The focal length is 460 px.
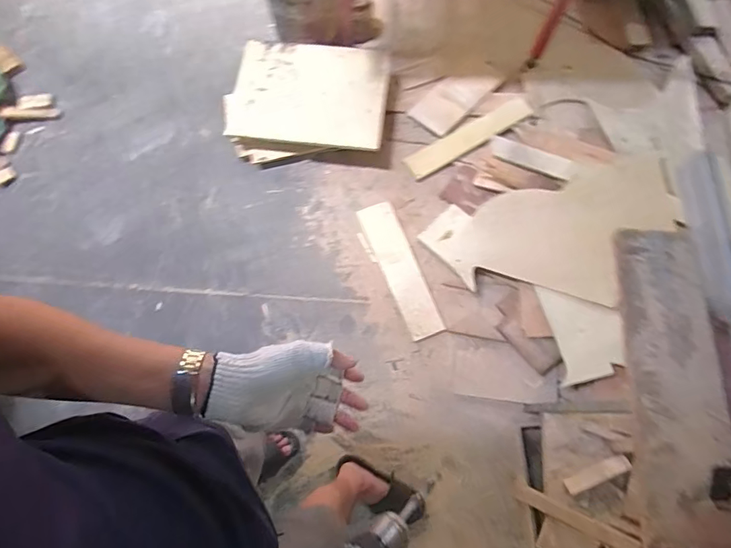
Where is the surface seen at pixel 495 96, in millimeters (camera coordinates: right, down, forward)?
(437, -594, 1550)

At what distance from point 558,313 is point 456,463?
512 millimetres

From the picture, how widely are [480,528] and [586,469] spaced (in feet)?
1.153

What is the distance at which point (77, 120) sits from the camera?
1587 millimetres

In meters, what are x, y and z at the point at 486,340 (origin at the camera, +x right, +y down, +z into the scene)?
(0.358, 0.195, 1.362)

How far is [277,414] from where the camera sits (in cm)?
44.9

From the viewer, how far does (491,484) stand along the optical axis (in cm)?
127.3

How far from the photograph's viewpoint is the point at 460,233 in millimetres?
1432

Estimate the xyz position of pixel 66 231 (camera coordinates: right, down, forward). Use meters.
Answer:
(-0.973, -0.137, 1.508)

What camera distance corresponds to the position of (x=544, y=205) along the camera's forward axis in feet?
4.435

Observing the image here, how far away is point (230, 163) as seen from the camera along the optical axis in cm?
153.7

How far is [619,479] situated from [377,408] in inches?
24.56

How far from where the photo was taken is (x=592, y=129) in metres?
1.450

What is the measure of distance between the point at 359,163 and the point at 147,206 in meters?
0.712

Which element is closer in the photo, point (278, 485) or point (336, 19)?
point (278, 485)

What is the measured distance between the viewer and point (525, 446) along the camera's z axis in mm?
1263

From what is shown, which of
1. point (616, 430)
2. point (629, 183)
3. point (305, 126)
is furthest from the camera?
point (305, 126)

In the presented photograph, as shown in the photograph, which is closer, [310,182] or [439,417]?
[439,417]

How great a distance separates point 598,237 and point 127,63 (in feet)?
5.669

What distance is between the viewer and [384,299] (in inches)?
56.43

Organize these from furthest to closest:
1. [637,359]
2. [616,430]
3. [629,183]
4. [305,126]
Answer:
[305,126] → [629,183] → [616,430] → [637,359]

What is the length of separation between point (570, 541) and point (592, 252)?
0.730 m
